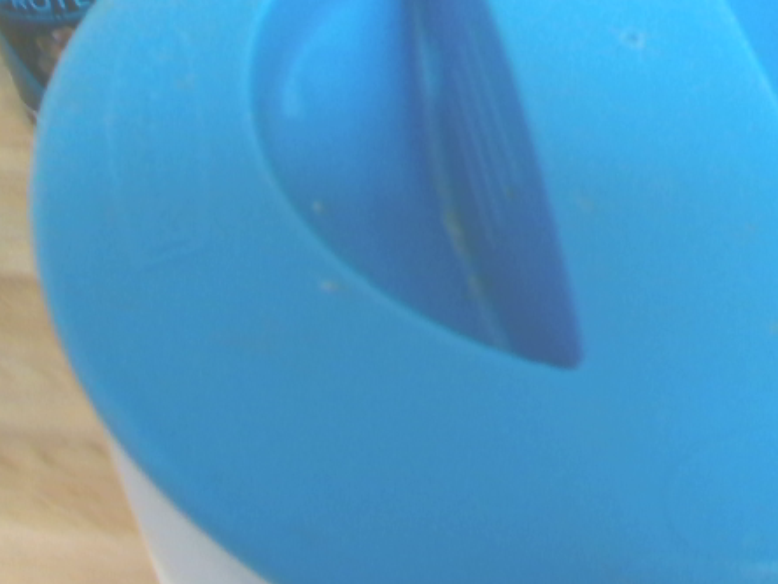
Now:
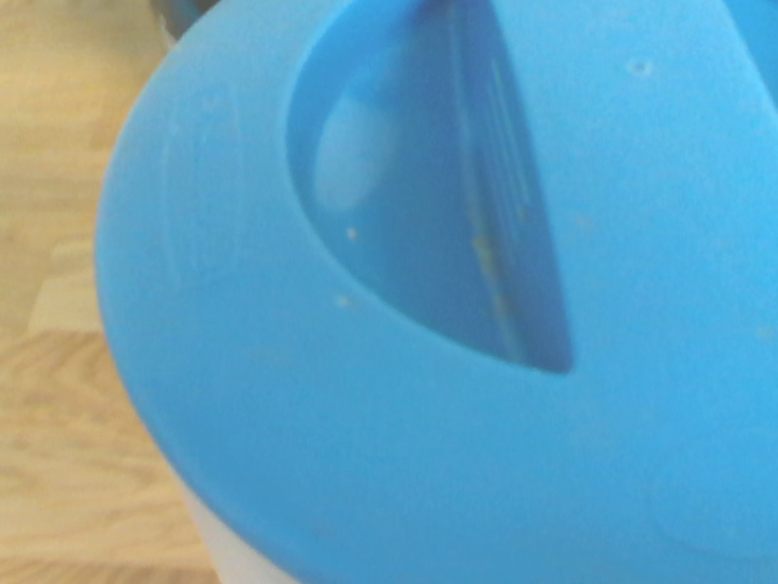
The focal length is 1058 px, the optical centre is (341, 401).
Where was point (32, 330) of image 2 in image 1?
out of view
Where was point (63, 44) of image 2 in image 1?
out of view
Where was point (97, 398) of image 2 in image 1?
out of view
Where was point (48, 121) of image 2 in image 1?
out of view
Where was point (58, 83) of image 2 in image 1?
out of view
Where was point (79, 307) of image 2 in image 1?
out of view
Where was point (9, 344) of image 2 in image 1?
out of view
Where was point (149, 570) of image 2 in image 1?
out of view
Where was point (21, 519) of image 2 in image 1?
out of view
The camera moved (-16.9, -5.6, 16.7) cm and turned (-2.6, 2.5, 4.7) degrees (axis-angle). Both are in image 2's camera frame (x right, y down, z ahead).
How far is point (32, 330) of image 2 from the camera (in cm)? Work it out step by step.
Match in image 1: out of view, so can't triangulate
Depth by eye: about 45.0 cm
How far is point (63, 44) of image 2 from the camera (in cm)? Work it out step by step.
Match in image 1: out of view, so can't triangulate
Depth by eye: about 54.3 cm
